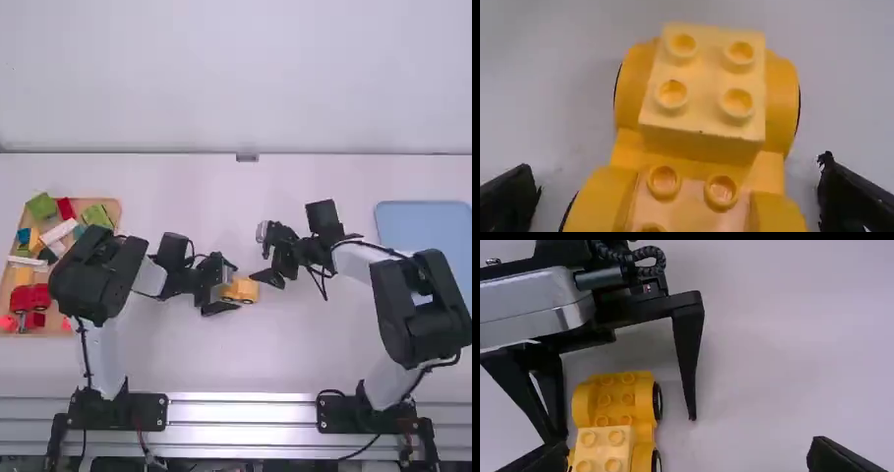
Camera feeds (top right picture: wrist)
Is the separation between the yellow car at pixel column 599, row 208 and the tool tip below 0.07 m? Yes
